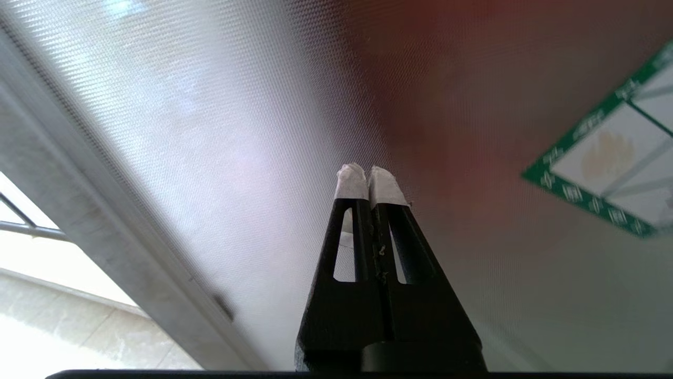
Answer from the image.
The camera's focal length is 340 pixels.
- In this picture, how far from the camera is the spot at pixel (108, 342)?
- Around 1846 mm.
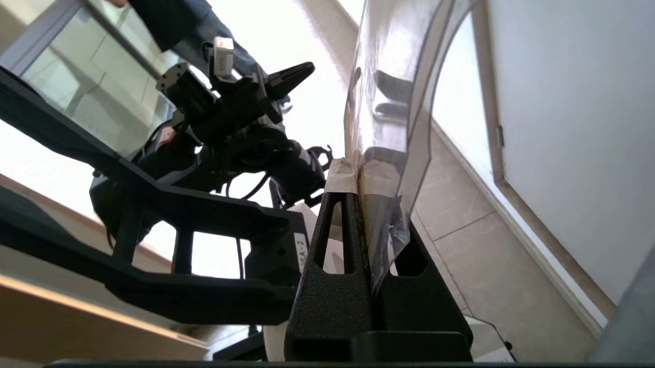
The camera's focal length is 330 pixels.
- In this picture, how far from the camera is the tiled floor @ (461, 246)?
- Around 1396 mm.
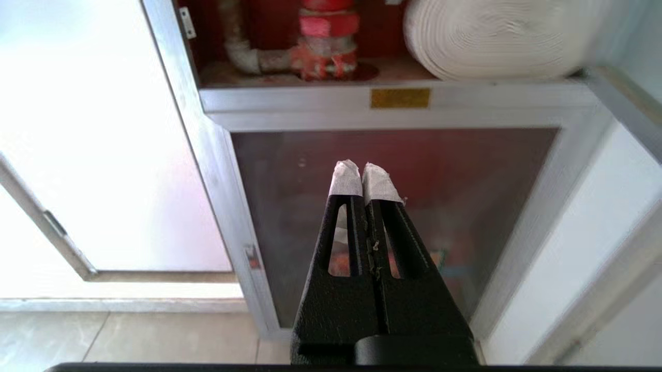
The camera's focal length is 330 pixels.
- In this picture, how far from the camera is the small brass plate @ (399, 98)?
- Around 511 mm.
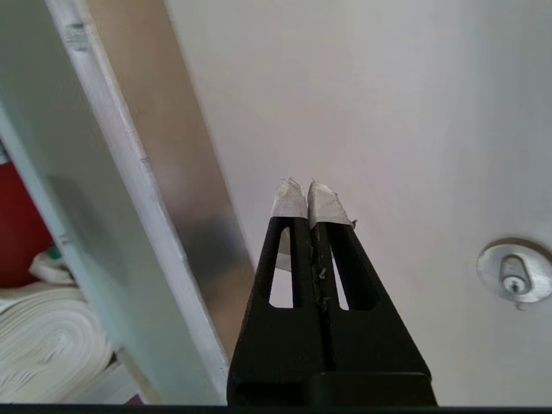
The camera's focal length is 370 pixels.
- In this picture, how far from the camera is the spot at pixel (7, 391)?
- Around 592 mm.
